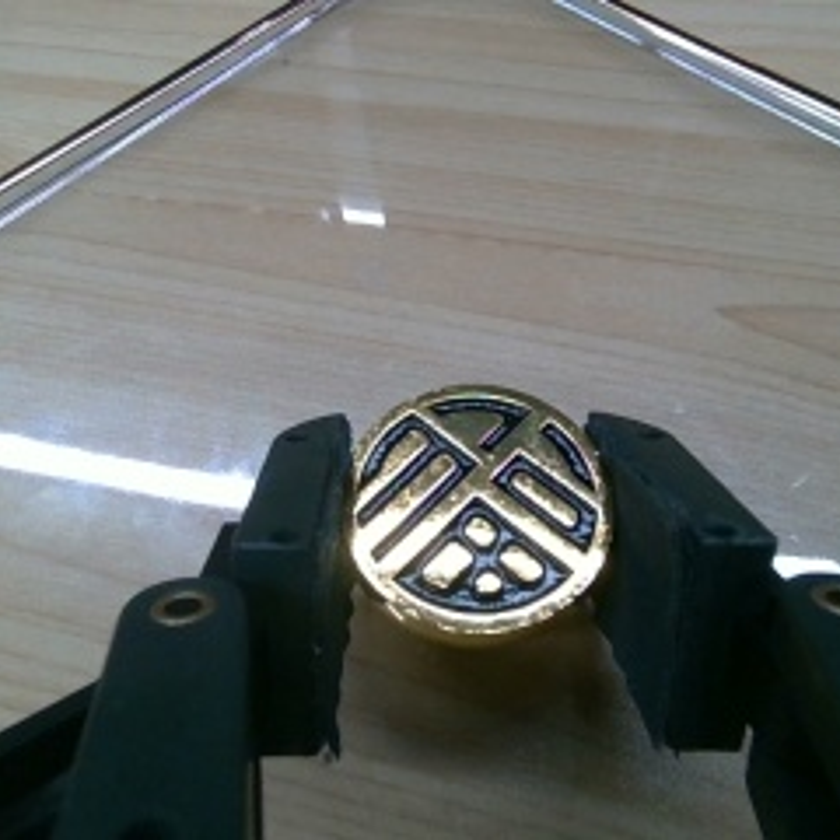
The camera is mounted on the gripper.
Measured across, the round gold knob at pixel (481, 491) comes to 2.9 centimetres.
